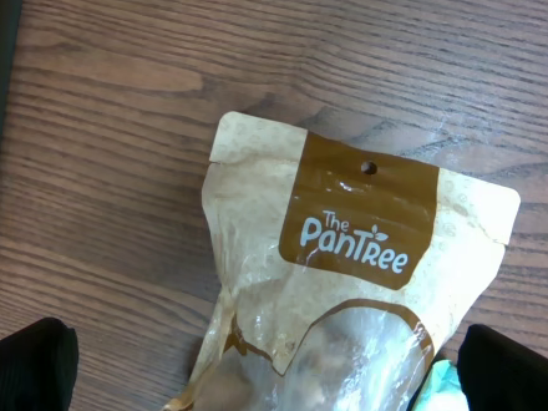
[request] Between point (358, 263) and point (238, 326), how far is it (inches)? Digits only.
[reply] 2.5
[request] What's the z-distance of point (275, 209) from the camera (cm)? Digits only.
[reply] 18.6
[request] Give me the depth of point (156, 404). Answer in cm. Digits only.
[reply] 24.6
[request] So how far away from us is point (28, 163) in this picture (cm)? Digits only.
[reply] 23.5
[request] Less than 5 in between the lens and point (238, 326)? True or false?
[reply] false
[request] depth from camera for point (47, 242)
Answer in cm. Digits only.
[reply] 24.0
